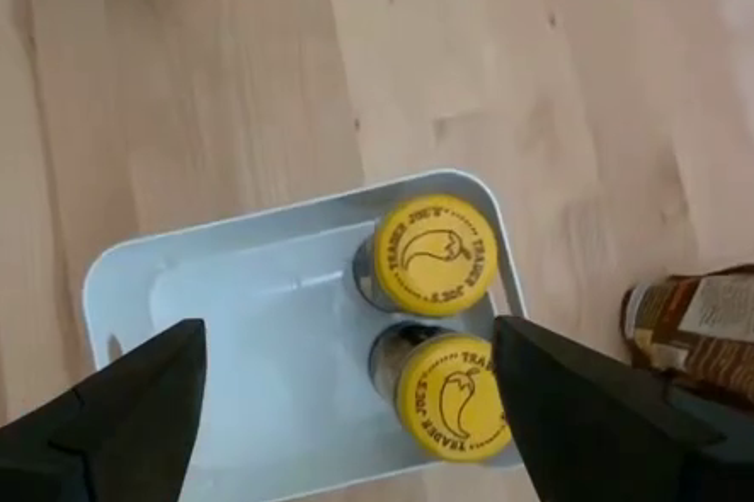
If a reach ended at the lid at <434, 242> instead of the brown packet at <732, 327>, which way must the arm go to fix it, right or left?
right
To line the brown packet at <732, 327> up horizontally with the lid in the image, which way should it not slide, right or left?
right
